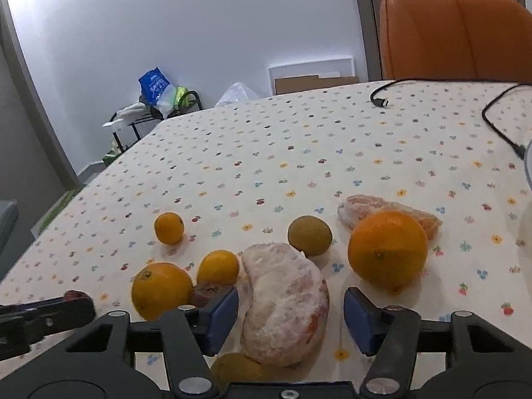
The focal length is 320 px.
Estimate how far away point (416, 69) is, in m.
0.46
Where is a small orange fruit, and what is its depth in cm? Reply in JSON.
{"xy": [170, 229], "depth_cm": 23.4}
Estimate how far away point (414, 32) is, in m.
0.46
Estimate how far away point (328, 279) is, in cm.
18.5
